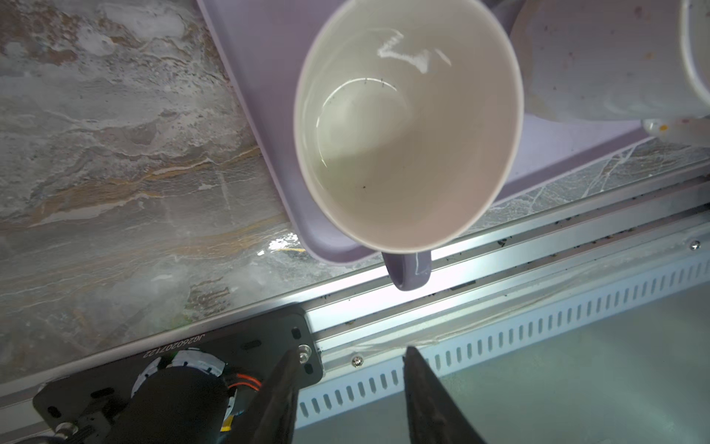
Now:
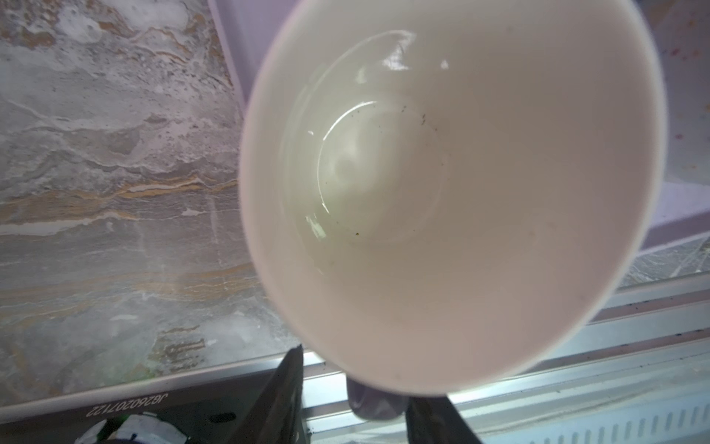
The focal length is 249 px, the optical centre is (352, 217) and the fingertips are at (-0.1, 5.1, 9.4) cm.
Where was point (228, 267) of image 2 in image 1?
[241, 227]
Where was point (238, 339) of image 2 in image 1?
[255, 284]
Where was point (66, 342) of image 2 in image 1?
[118, 302]
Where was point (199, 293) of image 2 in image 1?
[219, 251]
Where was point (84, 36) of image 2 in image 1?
[100, 50]
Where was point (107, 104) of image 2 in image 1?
[126, 105]
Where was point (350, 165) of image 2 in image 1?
[341, 131]
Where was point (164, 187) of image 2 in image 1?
[181, 168]
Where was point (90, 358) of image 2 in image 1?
[139, 312]
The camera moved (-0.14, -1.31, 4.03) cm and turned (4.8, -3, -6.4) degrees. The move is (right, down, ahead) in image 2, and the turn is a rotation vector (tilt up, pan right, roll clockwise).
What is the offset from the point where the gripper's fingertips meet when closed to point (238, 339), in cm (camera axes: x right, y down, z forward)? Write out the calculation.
Match in image 1: (255, 284)
Lens distortion: small
Corrected for the turn = (255, 284) rotated by (-4.8, 3, 6.4) degrees = (260, 295)
Parallax in y = 295 - 339 = -44 px
Pixels from centre = 295 - 217 = 78 px
Depth = (focal length * move down - pixels from centre * move ahead) / parallax = (249 * (-1.31) - 78 * 4.03) / (-44) = (-326.19 - 314.34) / (-44) = -640.53 / (-44) = 14.6 cm
Right of the camera: about -6.6 cm
Down from the camera: about 6.6 cm
Offset = (right, down, depth) - fingertips = (-6.6, 6.6, 14.6) - (-0.1, 5.1, 9.4) = (-6.5, 1.5, 5.2) cm
Would the fingertips close on that exact spot? no
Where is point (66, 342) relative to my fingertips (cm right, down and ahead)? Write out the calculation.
Match in image 1: (118, 302)
Lens distortion: small
Corrected for the turn = (118, 302) rotated by (-4.8, 3, 6.4) degrees = (127, 296)
Parallax in x = 127 - 66 = 61 px
Pixels from centre = 127 - 352 = -225 px
Depth = (focal length * move right - pixels from centre * move ahead) / parallax = (249 * (-0.14) - (-225) * 4.03) / 61 = (-34.86 - (-906.75)) / 61 = 871.89 / 61 = 14.3 cm
Right of the camera: about -16.5 cm
Down from the camera: about 6.7 cm
Offset = (right, down, depth) - fingertips = (-16.5, 6.7, 14.3) - (-0.1, 5.1, 9.4) = (-16.4, 1.6, 4.9) cm
Would the fingertips close on that exact spot? no
